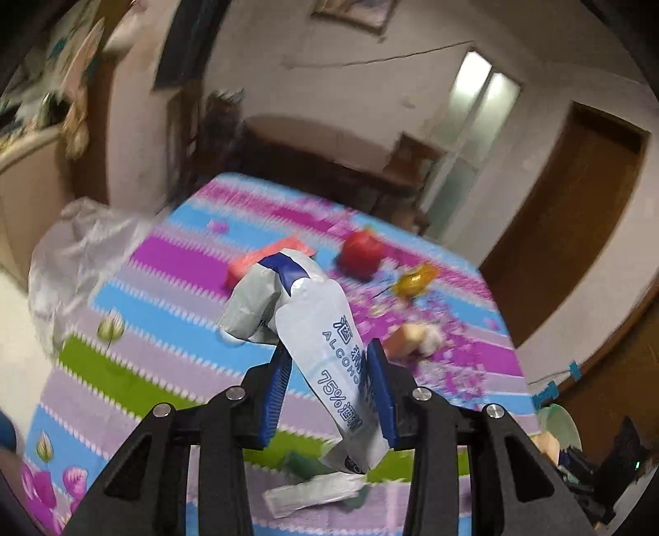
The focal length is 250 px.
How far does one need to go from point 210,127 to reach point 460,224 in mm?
2425

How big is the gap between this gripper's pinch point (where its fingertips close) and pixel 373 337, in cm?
23.0

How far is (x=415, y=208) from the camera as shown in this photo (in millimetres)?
1905

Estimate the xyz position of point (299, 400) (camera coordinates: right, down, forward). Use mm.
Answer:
(-31, 128, 246)

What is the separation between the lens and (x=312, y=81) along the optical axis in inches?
60.77

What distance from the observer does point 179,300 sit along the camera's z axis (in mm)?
277

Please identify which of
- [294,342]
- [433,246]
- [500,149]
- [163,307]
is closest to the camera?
[294,342]

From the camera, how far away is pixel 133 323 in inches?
9.02

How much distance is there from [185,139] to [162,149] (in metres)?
0.17

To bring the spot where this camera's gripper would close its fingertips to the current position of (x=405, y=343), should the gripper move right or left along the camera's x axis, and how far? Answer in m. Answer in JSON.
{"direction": "right", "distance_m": 0.100}

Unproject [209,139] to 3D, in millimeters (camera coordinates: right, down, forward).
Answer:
(-906, -1074, 1555)

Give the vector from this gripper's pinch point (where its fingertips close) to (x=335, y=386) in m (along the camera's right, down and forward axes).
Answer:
(0.003, 0.007, -0.037)

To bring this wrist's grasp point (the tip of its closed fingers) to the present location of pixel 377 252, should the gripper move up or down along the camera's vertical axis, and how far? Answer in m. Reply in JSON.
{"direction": "up", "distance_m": 0.082}

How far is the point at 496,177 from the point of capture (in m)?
1.89

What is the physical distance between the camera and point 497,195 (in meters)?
1.85

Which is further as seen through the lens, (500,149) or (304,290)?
(500,149)

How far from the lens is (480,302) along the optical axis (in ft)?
1.75

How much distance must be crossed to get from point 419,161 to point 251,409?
2122mm

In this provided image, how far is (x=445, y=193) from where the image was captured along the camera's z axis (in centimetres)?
216.8

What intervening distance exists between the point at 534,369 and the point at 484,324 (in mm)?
1239

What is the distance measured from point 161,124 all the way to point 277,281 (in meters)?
1.67

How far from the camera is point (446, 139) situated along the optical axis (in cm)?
182.9

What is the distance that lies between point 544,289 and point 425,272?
1692 millimetres

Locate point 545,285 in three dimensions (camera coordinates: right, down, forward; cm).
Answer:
(160.3, 4.0, 136.6)

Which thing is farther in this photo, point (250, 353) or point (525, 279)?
point (525, 279)

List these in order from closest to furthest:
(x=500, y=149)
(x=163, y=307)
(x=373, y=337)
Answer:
(x=163, y=307) → (x=373, y=337) → (x=500, y=149)
